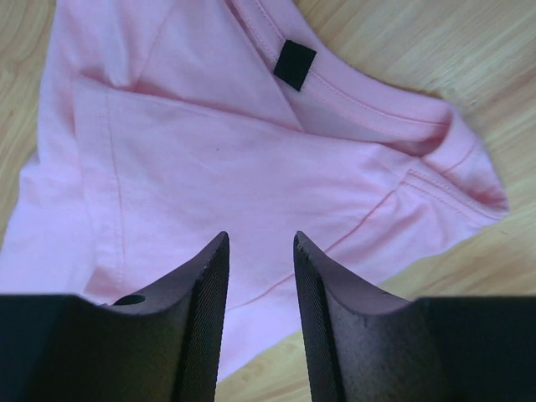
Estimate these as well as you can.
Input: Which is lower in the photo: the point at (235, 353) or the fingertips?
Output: The point at (235, 353) is lower in the photo.
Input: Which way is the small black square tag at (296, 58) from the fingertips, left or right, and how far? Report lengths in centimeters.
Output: About 1.7 centimeters to the right, I think.
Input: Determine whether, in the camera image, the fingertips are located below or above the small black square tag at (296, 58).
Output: In the camera image, the fingertips are below the small black square tag at (296, 58).
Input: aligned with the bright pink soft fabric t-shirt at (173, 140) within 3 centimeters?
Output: No
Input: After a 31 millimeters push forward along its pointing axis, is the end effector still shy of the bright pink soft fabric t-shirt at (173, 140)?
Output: Yes
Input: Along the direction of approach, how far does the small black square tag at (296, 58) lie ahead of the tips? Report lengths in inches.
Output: 2.9 inches more.
